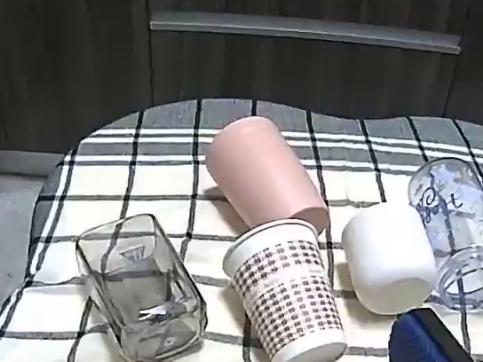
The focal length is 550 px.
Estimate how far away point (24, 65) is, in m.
1.092
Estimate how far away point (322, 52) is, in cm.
97.3
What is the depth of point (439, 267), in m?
0.370
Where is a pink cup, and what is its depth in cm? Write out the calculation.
Location: (251, 162)
Edges: (233, 207), (299, 162)
Size in the image = sqrt((299 - 233)**2 + (207 - 162)**2) = 80 px
Real size ~ 6.7 cm
Depth = focal length * real size / size in the image = 550 * 6.7 / 80 = 46.1 cm
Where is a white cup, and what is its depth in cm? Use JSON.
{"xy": [390, 255], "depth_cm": 36.6}
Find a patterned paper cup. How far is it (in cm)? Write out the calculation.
Location: (276, 271)
Edges: (245, 309), (330, 286)
Size in the image = sqrt((330 - 245)**2 + (309 - 286)**2) = 88 px
Real size ~ 6.0 cm
Depth = focal length * real size / size in the image = 550 * 6.0 / 88 = 37.5 cm
